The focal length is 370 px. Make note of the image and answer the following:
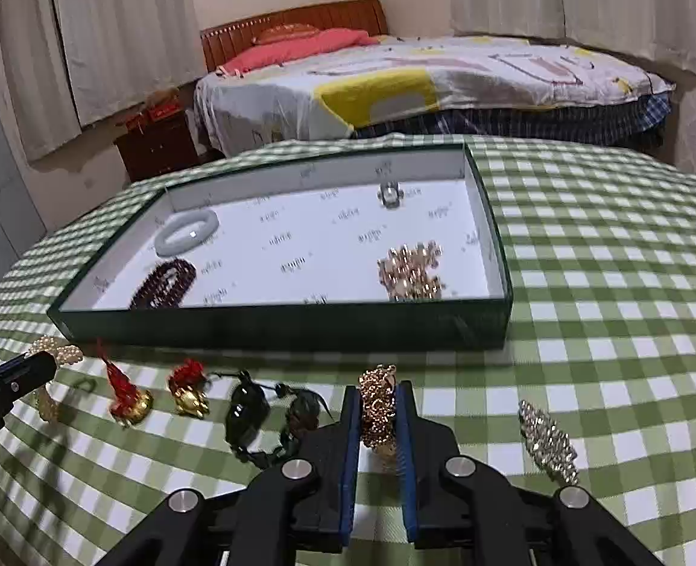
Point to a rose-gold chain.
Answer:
(409, 269)

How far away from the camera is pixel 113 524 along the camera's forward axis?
12.5 cm

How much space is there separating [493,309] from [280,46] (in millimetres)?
2237

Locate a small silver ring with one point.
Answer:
[389,193]

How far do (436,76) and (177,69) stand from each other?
209.7cm

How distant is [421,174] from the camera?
32.7 cm

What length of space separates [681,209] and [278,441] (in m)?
0.39

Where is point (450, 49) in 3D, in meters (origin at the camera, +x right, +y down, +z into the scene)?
(0.317, -0.772, 1.008)

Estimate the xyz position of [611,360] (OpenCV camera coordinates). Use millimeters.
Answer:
(131, 37, 148)

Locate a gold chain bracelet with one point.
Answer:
(378,411)

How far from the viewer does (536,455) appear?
123 mm

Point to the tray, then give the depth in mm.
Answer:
(290,327), 182 mm

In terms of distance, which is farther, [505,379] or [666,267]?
[666,267]

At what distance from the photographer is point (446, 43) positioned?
54.73 inches

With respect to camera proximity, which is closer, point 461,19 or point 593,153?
point 593,153

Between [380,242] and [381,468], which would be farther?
[380,242]

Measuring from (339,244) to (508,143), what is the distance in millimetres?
328

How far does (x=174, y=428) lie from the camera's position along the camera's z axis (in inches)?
6.63

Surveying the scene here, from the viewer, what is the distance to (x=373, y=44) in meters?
1.95

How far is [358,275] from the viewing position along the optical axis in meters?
0.24

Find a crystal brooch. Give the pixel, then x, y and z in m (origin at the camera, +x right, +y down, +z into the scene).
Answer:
[548,440], at (0.081, 0.063, 0.124)

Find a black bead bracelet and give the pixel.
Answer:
[260,421]

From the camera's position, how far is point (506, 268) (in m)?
0.16
